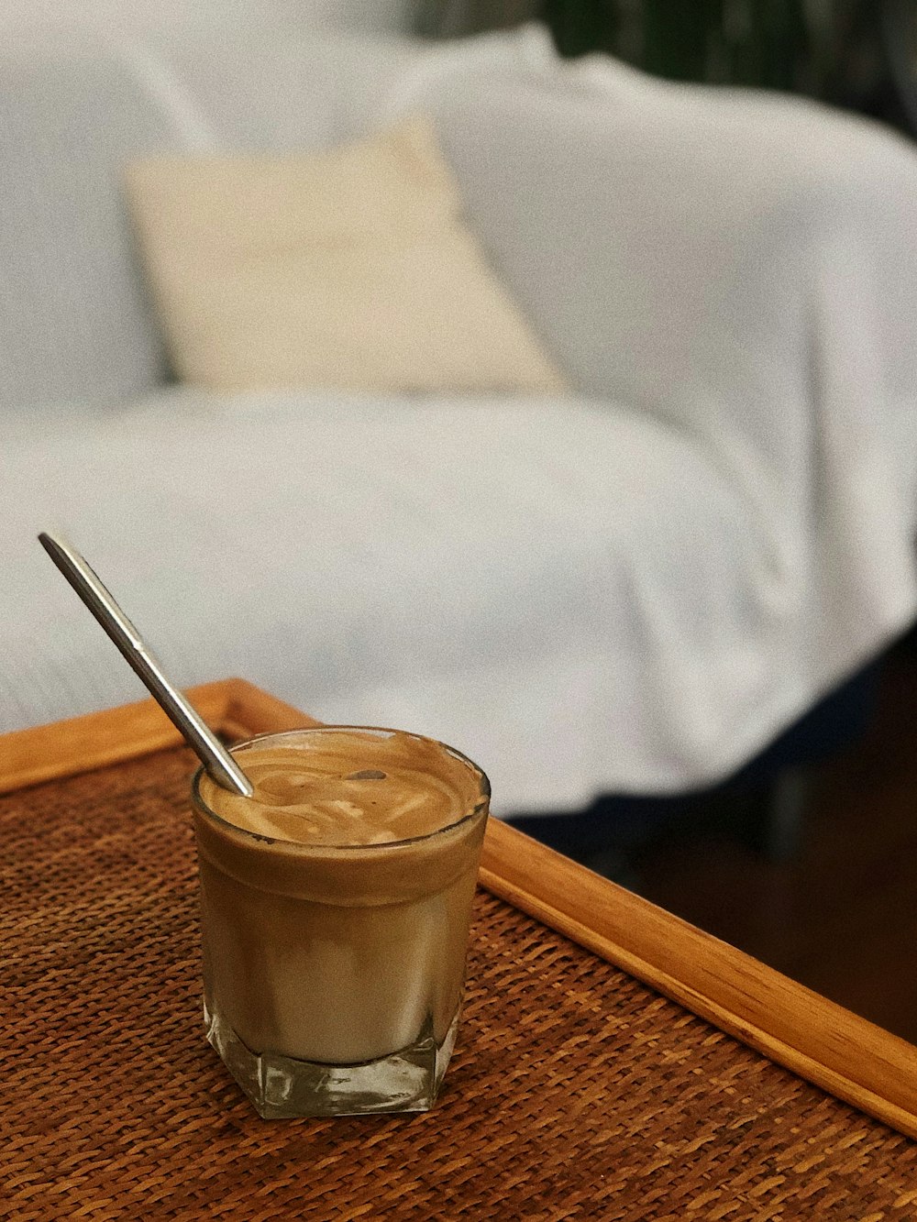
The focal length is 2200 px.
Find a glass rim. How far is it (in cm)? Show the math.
Location: (345, 847)
Edges: (191, 796), (490, 788)
Size in pixels = sqrt((490 - 191)**2 + (796 - 788)**2) = 299 px
Physical size ~ 9.0 cm
Distance = focal length * physical size / size in pixels = 2200 * 9.0 / 299 = 66.2 cm
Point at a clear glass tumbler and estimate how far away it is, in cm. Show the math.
Location: (339, 950)
Edges: (303, 1115), (387, 730)
Size in pixels = sqrt((387 - 303)**2 + (1115 - 730)**2) = 394 px
Physical size ~ 11.6 cm
Distance = focal length * physical size / size in pixels = 2200 * 11.6 / 394 = 64.8 cm
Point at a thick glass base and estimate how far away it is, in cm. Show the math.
Location: (334, 1082)
Edges: (226, 1067), (442, 1079)
Size in pixels = sqrt((442 - 226)**2 + (1079 - 1067)**2) = 216 px
Physical size ~ 6.4 cm
Distance = focal length * physical size / size in pixels = 2200 * 6.4 / 216 = 65.2 cm
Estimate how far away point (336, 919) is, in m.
0.634
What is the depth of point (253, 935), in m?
0.643
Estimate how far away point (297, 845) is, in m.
0.623
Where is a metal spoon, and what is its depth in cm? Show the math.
Location: (149, 666)
Edges: (43, 532), (246, 796)
Size in pixels = sqrt((246 - 43)**2 + (796 - 532)**2) = 333 px
Physical size ~ 10.3 cm
Distance = focal length * physical size / size in pixels = 2200 * 10.3 / 333 = 68.0 cm
